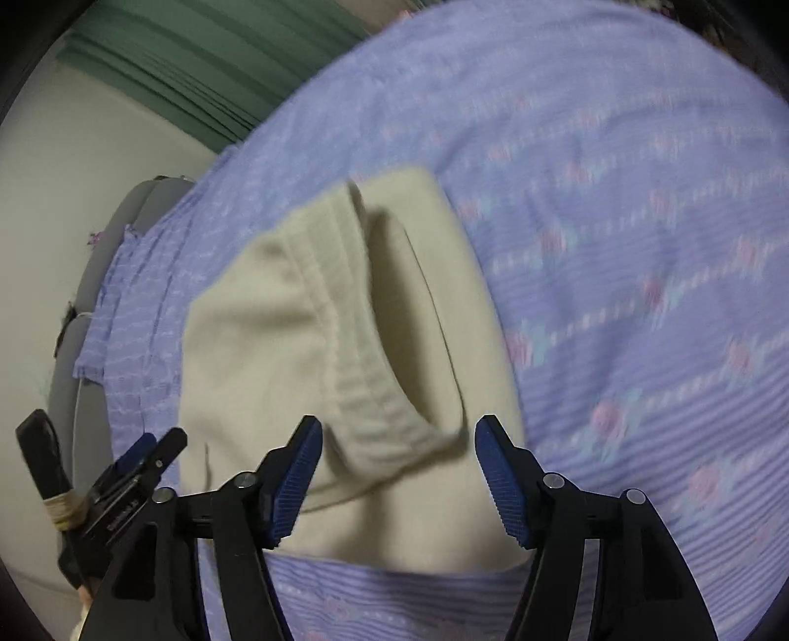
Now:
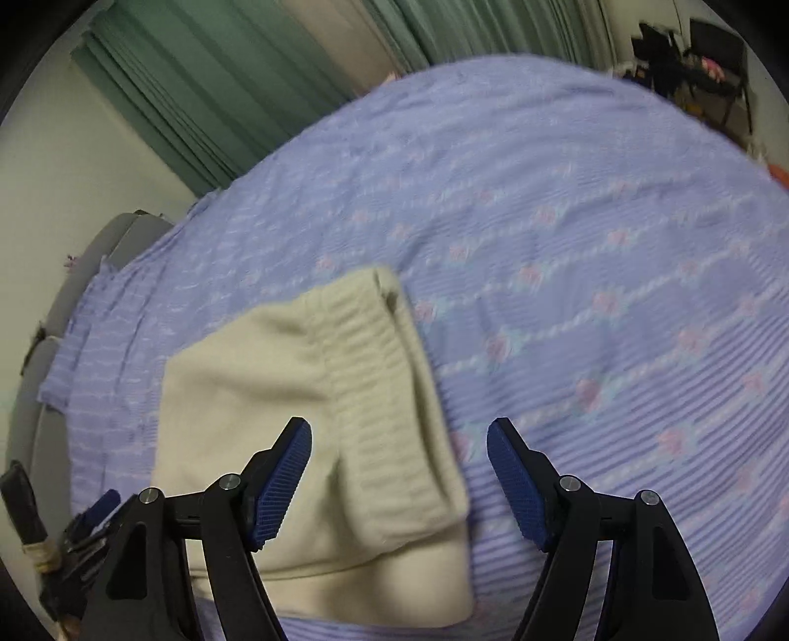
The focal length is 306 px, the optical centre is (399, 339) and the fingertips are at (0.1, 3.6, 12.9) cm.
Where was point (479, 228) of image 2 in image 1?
[518, 131]
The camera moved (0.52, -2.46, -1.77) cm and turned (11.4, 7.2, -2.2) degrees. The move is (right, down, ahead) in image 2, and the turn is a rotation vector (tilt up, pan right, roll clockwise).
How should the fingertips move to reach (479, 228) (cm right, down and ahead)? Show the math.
In image 1: (518, 131)
Lens distortion: too large to triangulate
Estimated depth ≈ 24.4 cm
Right of the camera ≈ 6.9 cm
Down from the camera ≈ -9.5 cm
From the fingertips = (right, down, depth) - fingertips = (6.9, -9.5, 24.4) - (0.1, 3.6, 12.9) = (6.8, -13.1, 11.5) cm
If I closed now, would that point be between the fingertips? no
